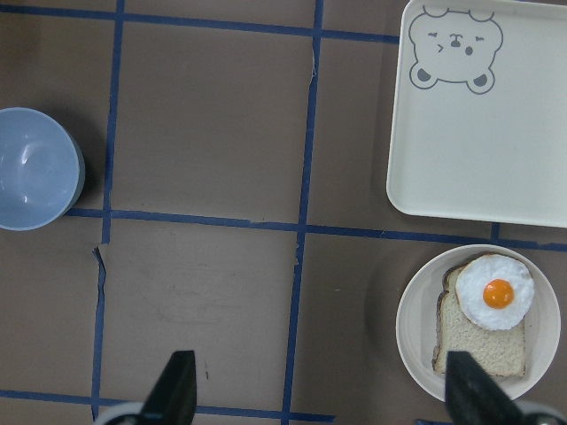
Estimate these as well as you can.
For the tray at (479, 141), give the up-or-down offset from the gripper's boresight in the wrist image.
0.110 m up
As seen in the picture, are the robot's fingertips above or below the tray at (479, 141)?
Below
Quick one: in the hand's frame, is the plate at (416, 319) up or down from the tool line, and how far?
0.108 m down
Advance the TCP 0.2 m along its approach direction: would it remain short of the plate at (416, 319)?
Yes
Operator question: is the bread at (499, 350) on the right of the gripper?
Yes
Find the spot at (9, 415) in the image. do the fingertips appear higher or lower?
Higher
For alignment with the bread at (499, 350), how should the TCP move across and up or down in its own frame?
0.244 m right; 0.141 m down
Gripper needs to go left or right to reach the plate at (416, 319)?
Right
